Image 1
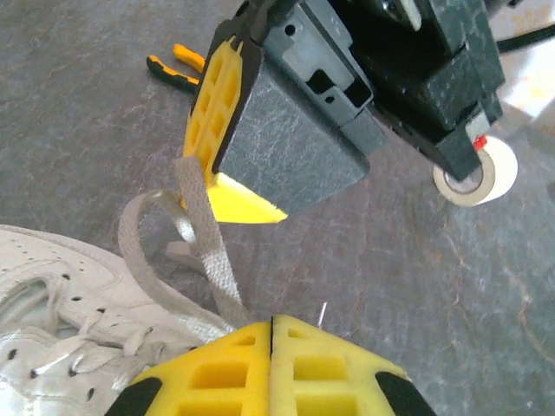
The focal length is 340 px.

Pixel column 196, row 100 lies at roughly 13.2 centimeters from the camera.
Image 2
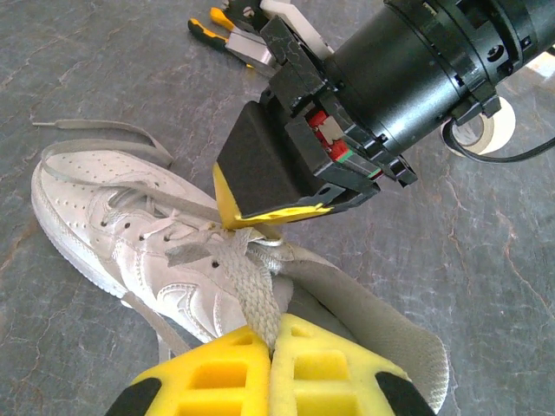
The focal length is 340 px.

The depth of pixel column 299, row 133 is 12.7 centimeters.
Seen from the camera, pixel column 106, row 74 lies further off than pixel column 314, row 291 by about 14.7 centimeters.
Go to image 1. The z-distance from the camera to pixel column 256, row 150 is 10.3 centimeters.
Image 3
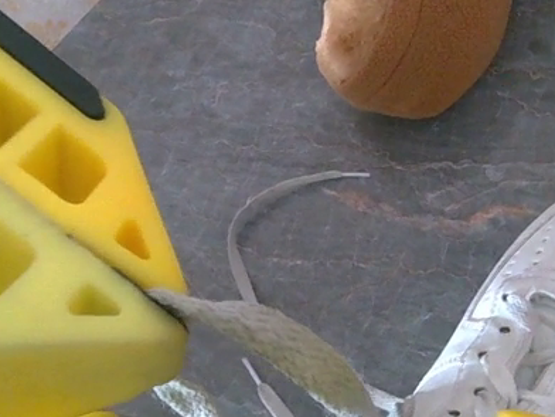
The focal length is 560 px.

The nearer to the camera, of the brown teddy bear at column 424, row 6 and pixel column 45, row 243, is pixel column 45, row 243.
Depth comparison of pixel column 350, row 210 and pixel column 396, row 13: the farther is pixel column 350, row 210.
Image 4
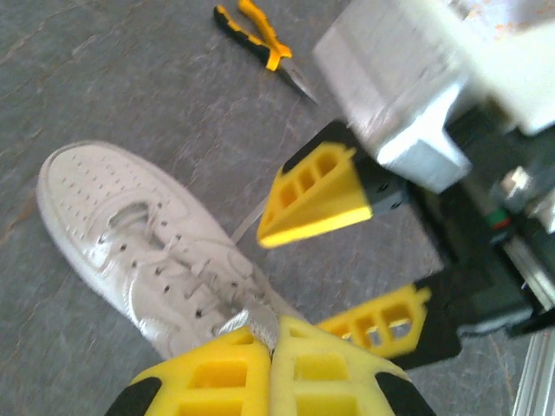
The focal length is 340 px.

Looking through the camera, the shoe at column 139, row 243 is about 20.4 centimeters away.
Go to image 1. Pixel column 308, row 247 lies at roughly 28.3 centimeters from the camera.
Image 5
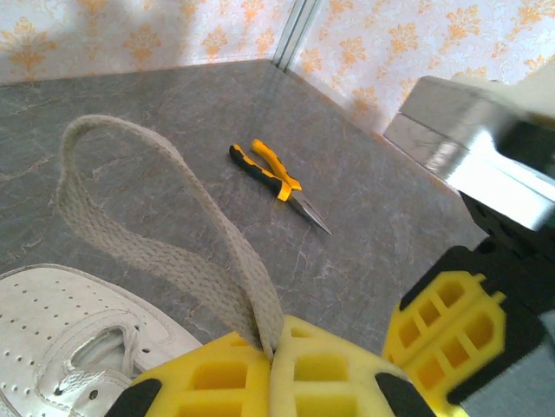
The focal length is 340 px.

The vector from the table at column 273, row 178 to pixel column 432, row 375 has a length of 30.0 centimeters.
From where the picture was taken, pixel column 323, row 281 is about 34.2 centimeters away.
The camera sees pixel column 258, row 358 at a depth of 7.0 centimeters.
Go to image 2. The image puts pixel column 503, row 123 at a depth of 36.2 centimeters.
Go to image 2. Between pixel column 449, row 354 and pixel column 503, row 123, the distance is 24.9 centimeters.
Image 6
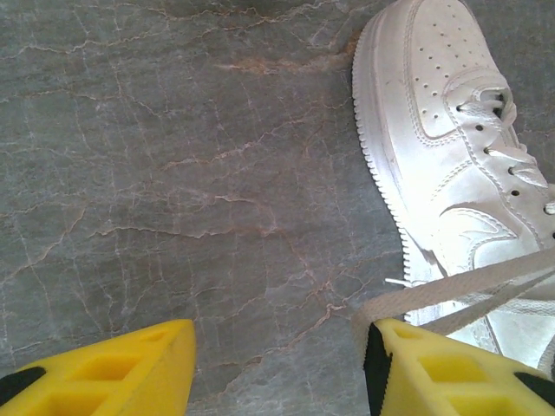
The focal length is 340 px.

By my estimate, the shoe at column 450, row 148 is 18.6 centimeters from the camera.
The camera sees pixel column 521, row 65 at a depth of 30.0 centimeters.
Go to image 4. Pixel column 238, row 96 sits 36.3 centimeters from the camera.
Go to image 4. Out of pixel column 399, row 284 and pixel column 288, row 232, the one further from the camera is pixel column 399, row 284.
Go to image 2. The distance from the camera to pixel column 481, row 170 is 41.1 centimeters.
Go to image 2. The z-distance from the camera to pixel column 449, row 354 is 28.3 centimeters.
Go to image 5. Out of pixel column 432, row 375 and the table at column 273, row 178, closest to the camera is pixel column 432, row 375.
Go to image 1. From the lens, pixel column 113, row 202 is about 25.9 centimeters away.
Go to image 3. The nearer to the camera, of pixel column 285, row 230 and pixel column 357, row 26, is pixel column 357, row 26.
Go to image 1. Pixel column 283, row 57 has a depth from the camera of 9.5 centimeters.
